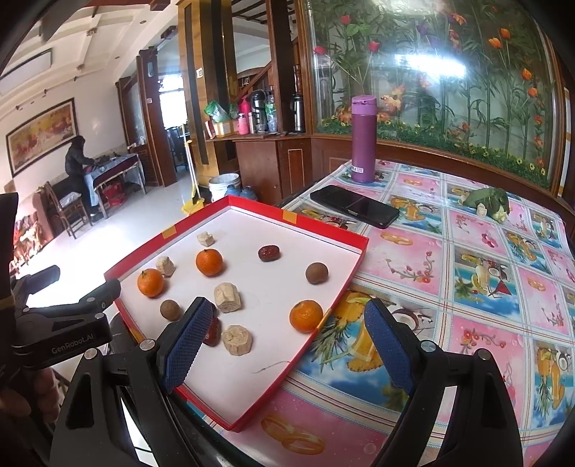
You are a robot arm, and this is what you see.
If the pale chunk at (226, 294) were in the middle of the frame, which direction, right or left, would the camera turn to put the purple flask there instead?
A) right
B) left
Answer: A)
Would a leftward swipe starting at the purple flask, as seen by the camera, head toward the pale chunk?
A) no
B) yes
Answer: B)
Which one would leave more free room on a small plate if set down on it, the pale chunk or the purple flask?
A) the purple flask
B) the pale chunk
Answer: B)
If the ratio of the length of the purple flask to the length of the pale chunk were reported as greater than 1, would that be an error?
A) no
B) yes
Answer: A)
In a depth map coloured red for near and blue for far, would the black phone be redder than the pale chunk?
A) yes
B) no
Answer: B)
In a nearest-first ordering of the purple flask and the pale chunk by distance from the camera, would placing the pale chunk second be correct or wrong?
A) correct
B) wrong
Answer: B)
